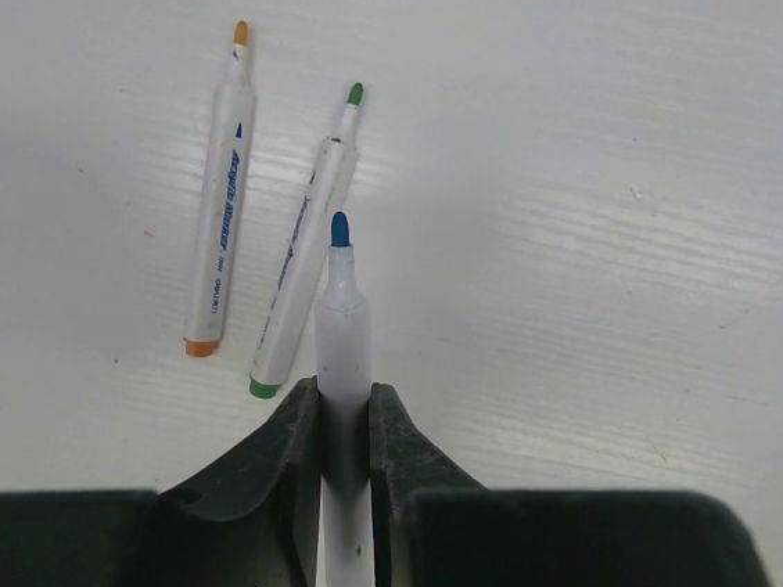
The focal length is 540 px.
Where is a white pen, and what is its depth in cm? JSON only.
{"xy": [234, 97], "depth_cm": 17.7}
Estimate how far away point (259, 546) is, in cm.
6.0
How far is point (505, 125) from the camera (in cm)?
18.0
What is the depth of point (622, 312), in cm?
19.2
